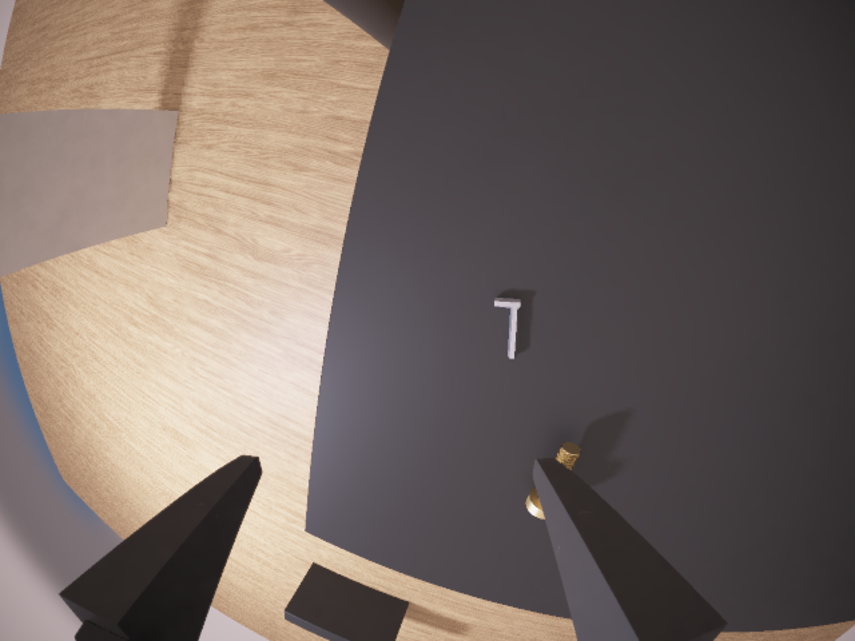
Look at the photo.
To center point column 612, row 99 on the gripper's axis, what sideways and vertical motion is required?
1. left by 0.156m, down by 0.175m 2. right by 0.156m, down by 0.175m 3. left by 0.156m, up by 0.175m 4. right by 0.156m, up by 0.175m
4
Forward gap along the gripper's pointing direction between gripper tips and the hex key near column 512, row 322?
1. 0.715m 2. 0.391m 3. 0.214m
3
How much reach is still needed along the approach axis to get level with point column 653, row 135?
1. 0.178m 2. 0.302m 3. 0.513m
1
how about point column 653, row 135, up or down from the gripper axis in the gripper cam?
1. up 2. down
1
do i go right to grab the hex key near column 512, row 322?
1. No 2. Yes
2
